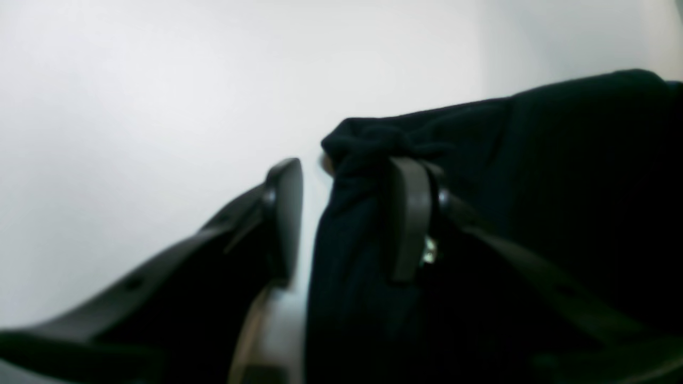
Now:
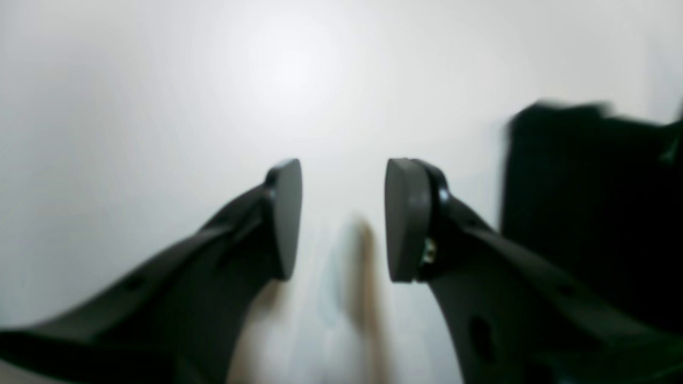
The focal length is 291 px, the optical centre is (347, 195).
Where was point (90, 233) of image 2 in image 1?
out of view
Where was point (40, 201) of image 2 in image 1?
out of view
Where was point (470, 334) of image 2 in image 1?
on the gripper
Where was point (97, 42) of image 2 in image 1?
out of view
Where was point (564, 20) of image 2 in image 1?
out of view
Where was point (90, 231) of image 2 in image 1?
out of view
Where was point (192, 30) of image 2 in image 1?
out of view
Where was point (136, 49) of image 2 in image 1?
out of view
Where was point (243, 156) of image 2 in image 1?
out of view
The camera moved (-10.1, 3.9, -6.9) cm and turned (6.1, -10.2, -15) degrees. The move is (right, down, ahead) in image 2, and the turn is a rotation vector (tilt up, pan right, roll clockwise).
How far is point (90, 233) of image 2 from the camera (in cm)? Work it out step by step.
In image 1: out of view, so can't triangulate
Depth by eye ≈ 12.6 cm
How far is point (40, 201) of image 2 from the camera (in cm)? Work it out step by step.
In image 1: out of view, so can't triangulate
Depth by eye ≈ 12.3 cm
